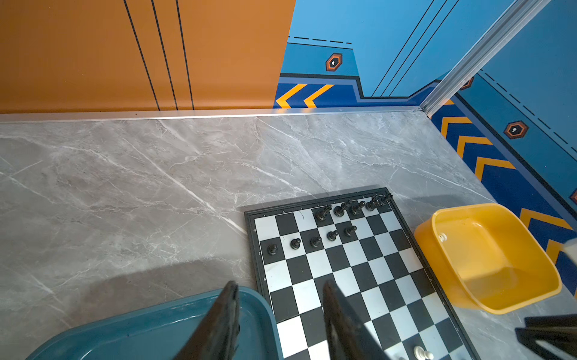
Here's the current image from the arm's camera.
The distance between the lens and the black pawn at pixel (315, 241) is 13.2 in.
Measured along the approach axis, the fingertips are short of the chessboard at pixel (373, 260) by 7.5 in.
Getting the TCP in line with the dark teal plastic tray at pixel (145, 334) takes 6.6 in to the left and 7.5 in down.
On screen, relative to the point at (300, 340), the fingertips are higher.
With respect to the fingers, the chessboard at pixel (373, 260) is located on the right.
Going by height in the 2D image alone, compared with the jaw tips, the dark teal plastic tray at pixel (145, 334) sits lower.
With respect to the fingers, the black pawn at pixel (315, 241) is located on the right.
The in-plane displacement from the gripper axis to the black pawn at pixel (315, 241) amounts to 2.3 in to the right and 6.0 in down.
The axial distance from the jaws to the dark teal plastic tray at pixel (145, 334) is 3.3 in.
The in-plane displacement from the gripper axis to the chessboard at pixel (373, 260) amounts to 6.5 in to the right and 7.6 in down.
